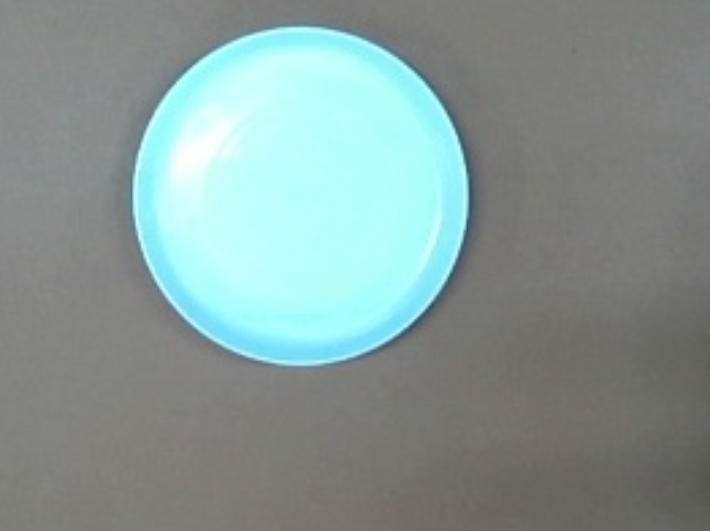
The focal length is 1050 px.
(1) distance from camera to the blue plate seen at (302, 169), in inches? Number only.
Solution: 23.2
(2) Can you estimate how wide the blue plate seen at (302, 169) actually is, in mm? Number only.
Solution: 185
